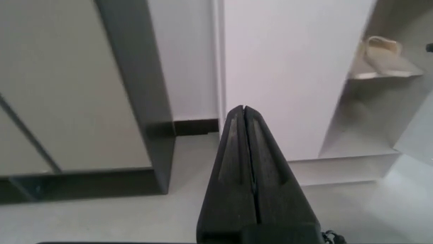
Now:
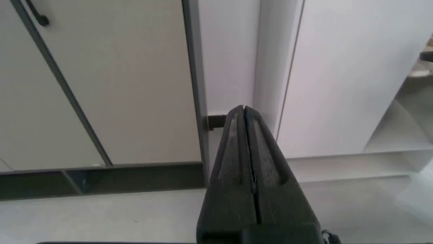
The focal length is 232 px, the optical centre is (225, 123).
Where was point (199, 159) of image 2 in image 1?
[149, 165]
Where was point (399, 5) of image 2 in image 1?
[324, 5]
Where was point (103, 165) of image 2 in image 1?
[50, 171]
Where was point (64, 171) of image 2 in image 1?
[12, 178]
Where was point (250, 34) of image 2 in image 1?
[206, 38]
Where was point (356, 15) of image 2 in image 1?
[281, 16]
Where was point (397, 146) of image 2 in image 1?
[357, 151]
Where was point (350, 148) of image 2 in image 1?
[305, 153]
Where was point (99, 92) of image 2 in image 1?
[30, 97]
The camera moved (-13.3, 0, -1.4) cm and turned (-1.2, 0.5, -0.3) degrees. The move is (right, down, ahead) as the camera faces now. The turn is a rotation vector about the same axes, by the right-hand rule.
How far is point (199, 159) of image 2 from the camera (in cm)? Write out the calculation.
In image 1: (149, 165)
Lens distortion: small
Corrected for the turn = (149, 165) rotated by (1.2, -0.5, 0.3) degrees = (147, 160)
Parallax in x = 147 - 199 = -52 px
Pixels from centre = 147 - 225 = -78 px
Depth = (focal length × move right - pixels from centre × move ahead) / parallax = (232 × (-13.3) - (-78) × (-1.4)) / (-52) = (-3085.6 - 109.2) / (-52) = -3194.8 / (-52) = 61.4 cm
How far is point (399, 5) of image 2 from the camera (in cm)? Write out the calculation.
In image 1: (324, 5)
Lens distortion: small
Corrected for the turn = (324, 5) rotated by (1.2, -0.5, 0.3) degrees = (323, 0)
Parallax in x = 323 - 399 = -76 px
Pixels from centre = 323 - 225 = 98 px
Depth = (focal length × move right - pixels from centre × move ahead) / parallax = (232 × (-13.3) - 98 × (-1.4)) / (-76) = (-3085.6 - (-137.2)) / (-76) = -2948.4 / (-76) = 38.8 cm
